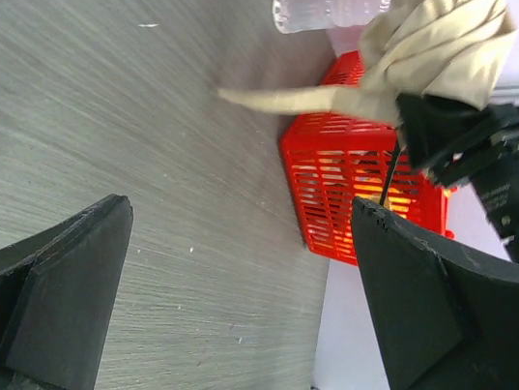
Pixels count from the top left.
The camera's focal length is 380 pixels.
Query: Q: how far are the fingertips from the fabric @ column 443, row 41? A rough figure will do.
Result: 10 inches
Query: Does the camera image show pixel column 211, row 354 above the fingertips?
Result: no
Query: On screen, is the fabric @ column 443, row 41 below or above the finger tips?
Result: above
